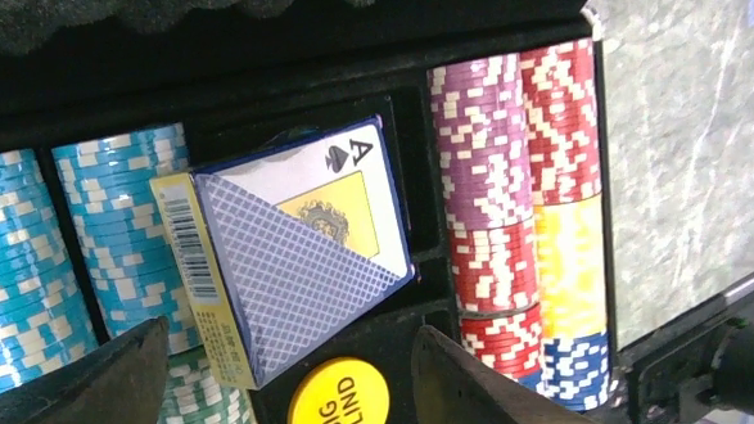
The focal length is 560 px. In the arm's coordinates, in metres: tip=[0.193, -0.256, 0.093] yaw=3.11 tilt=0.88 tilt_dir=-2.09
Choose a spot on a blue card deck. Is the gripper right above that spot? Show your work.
Blue card deck: at (296, 258)
Spot straight below the gripper: (265, 321)
Error right in the picture ≈ 0.013 m
Error up in the picture ≈ 0.017 m
Picture right, in the arm's axes = (cos(yaw), sin(yaw)) = (cos(3.11), sin(3.11)) = (-1.000, 0.032)
Picture up, in the arm's axes = (-sin(yaw), cos(yaw)) = (-0.032, -1.000)
Move = error right × picture right + error up × picture up = 0.013 × (-1.000, 0.032) + 0.017 × (-0.032, -1.000) = (-0.014, -0.017) m
Goal = tip + move = (0.193, -0.256) + (-0.014, -0.017) = (0.179, -0.273) m
Length of the move = √((-0.014)² + (-0.017)²) = 0.022 m
Lined up (within 0.02 m)? 0.022 ≥ 0.02, so no
